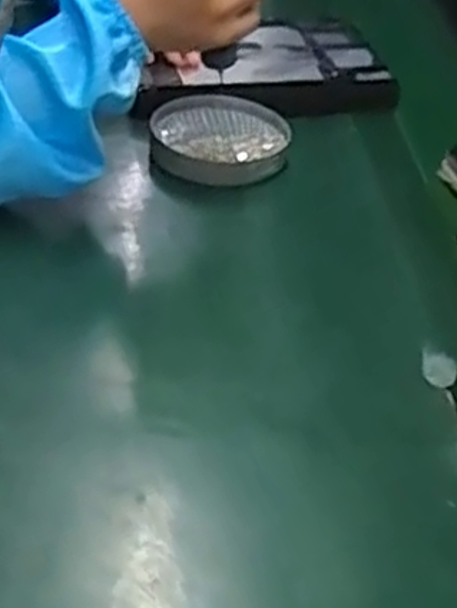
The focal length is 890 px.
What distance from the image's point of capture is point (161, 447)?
1.619 ft

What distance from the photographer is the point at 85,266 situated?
0.63m

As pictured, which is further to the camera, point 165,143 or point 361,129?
point 361,129

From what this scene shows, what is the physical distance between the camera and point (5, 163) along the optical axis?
0.62 meters

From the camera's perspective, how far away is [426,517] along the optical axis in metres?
0.48

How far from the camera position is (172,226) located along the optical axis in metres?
0.67

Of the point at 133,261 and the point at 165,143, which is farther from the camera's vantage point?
the point at 165,143

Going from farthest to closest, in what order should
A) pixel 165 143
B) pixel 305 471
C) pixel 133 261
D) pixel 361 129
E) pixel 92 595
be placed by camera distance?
pixel 361 129, pixel 165 143, pixel 133 261, pixel 305 471, pixel 92 595

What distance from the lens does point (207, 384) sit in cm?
54.1

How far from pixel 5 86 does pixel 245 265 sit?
0.667 feet

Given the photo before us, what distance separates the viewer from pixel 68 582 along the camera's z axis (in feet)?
1.36

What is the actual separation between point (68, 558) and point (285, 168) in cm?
41.4

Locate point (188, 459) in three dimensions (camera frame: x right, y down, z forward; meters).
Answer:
(-0.022, 0.087, 0.489)

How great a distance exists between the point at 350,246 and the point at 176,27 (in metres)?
0.21

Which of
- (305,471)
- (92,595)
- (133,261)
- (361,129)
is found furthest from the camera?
(361,129)

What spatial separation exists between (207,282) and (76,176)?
0.12 m

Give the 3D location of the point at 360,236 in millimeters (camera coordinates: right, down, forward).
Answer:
(100, -50, 720)

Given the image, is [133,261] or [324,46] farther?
[324,46]

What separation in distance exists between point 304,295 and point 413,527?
0.21 m

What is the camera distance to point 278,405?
53.9 centimetres

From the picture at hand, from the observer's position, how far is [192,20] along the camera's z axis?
0.61 meters

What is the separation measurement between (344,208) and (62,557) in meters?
0.41

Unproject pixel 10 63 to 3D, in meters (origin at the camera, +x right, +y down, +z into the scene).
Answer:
(-0.145, -0.157, 0.604)
